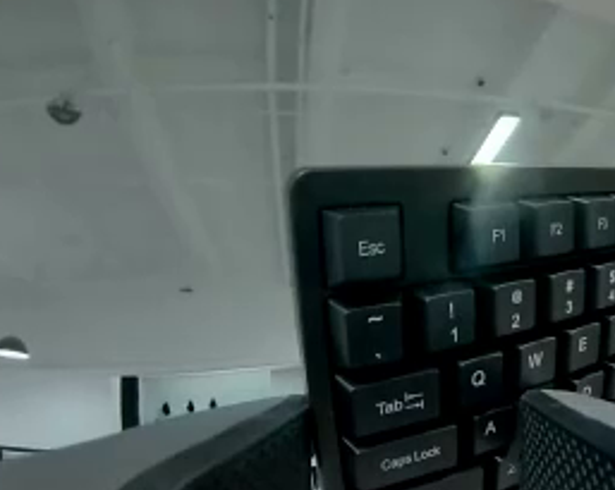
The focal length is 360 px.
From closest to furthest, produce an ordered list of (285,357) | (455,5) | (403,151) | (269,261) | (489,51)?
(455,5)
(489,51)
(403,151)
(269,261)
(285,357)

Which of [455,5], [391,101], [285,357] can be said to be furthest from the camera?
[285,357]

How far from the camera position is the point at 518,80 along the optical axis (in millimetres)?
2453

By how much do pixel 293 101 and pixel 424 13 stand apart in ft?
4.074

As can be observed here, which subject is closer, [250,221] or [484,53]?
[484,53]

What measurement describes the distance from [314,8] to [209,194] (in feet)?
8.425

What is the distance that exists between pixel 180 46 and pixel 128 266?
13.682ft

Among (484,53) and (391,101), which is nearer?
(484,53)

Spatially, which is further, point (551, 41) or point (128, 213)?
point (128, 213)

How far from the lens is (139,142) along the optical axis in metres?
3.348

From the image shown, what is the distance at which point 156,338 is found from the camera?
6.579 meters

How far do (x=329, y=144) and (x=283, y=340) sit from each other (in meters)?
4.543

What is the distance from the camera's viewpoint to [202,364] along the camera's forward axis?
6.745 m

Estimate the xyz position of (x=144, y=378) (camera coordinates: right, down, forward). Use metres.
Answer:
(-3.505, 2.789, 7.683)

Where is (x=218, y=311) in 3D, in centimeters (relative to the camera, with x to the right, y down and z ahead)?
(-161.1, 120.2, 678.6)

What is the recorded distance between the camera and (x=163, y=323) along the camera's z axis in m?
6.607

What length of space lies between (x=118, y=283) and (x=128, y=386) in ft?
7.622

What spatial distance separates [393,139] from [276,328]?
183.60 inches

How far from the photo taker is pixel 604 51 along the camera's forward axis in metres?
2.013

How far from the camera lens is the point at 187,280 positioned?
6521 millimetres

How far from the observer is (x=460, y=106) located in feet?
9.396

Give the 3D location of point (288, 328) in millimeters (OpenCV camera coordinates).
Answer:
(-385, 1566, 6956)

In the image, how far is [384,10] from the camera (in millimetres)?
2063
